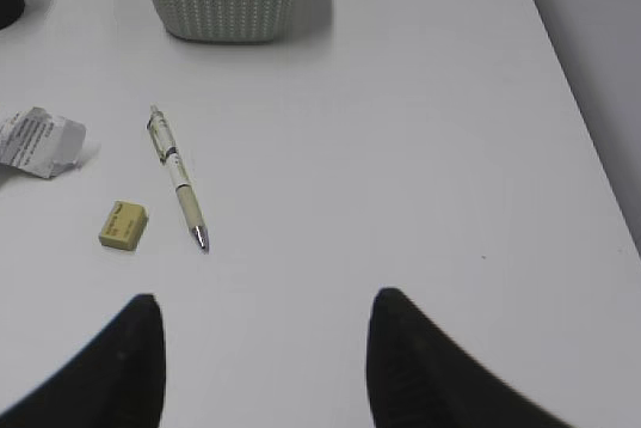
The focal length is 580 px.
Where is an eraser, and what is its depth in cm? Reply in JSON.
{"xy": [123, 222], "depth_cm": 40.0}
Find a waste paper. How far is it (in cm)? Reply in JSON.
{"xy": [17, 145], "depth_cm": 41.8}
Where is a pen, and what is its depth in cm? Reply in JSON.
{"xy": [178, 175], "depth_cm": 43.2}
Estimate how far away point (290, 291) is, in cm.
38.6
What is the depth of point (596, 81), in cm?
52.0
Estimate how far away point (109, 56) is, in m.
0.524
